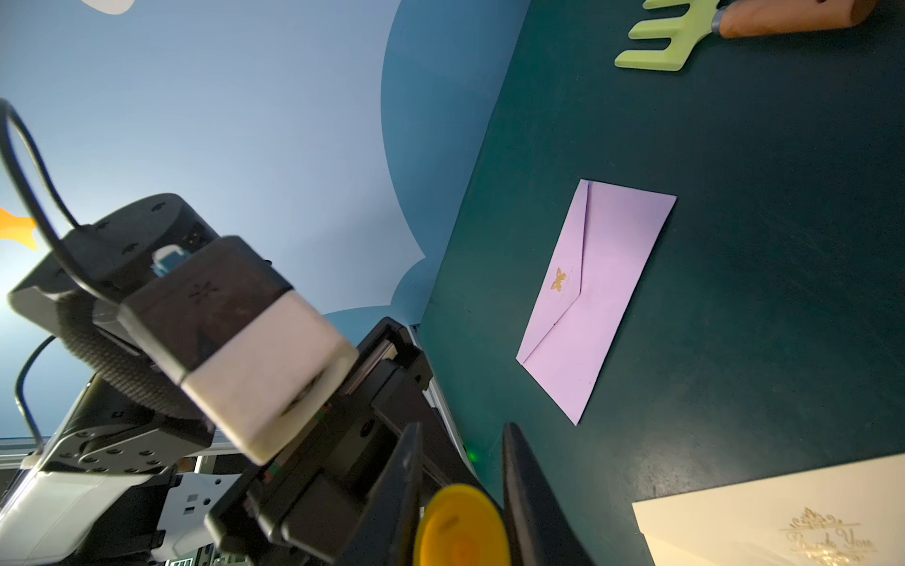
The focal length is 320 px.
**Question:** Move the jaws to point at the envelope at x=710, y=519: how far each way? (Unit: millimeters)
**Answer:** right: 168 mm, down: 152 mm

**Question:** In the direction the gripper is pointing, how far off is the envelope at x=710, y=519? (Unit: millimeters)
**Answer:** 59 mm

